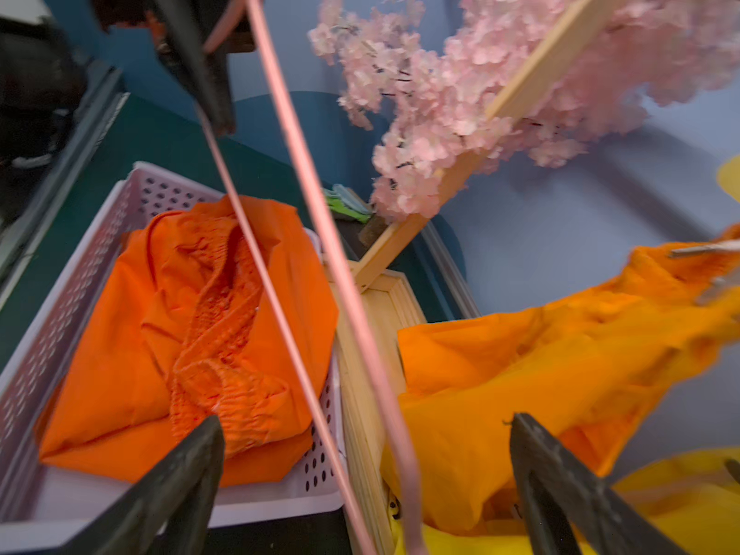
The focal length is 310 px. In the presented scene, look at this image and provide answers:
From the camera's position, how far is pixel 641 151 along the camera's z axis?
54.6 cm

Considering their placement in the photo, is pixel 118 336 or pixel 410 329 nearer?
pixel 118 336

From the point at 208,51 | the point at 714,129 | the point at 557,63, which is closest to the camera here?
the point at 208,51

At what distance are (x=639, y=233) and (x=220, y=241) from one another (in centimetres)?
64.3

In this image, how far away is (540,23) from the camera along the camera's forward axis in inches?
14.63

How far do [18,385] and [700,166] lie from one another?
2.730ft

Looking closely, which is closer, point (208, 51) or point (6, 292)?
point (208, 51)

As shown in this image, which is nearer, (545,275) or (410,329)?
(410,329)

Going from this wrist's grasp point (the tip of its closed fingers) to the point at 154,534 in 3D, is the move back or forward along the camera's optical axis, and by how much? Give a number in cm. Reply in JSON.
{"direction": "back", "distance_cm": 2.9}

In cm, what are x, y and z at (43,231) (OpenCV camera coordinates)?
(-36.8, -4.9, 33.5)

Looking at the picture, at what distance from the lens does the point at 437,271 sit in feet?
2.75

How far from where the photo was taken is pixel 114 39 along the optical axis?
54.4 cm

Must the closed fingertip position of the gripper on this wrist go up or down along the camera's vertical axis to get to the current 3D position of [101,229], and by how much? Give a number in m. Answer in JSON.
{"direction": "up", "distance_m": 0.092}

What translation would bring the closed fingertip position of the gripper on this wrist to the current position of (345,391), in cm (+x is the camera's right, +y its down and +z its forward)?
(-3.1, 9.3, 32.1)

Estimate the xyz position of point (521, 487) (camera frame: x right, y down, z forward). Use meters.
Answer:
(0.044, 0.057, 0.095)

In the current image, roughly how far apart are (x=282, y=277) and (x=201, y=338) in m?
0.10

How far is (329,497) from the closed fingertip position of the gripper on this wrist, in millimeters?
236

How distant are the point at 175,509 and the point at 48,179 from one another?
489 millimetres

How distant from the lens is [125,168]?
46.2 centimetres

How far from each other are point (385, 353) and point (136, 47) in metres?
0.72

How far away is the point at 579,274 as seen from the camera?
0.59 m

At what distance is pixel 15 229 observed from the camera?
0.32 metres

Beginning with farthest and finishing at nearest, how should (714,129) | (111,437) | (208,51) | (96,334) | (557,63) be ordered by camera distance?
(714,129), (557,63), (96,334), (111,437), (208,51)

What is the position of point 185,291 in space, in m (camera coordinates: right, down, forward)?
(-0.204, 0.014, 0.337)

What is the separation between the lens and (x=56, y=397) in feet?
0.84

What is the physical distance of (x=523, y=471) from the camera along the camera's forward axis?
0.09 metres
